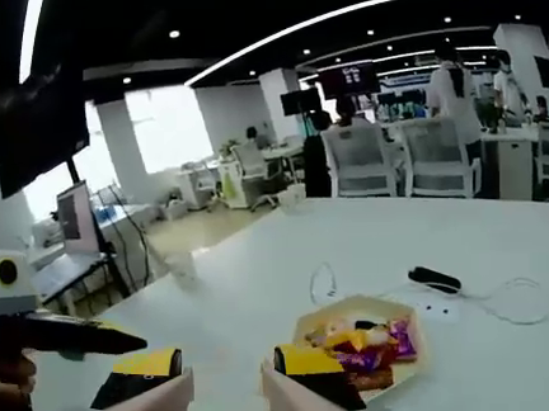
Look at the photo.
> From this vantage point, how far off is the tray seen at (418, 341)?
31.3 cm
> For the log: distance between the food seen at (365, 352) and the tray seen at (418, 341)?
9.2 cm
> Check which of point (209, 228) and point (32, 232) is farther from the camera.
point (209, 228)
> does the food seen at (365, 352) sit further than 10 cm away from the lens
yep
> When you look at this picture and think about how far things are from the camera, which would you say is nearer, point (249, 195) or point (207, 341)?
point (207, 341)
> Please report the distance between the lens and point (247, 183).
396.8 cm
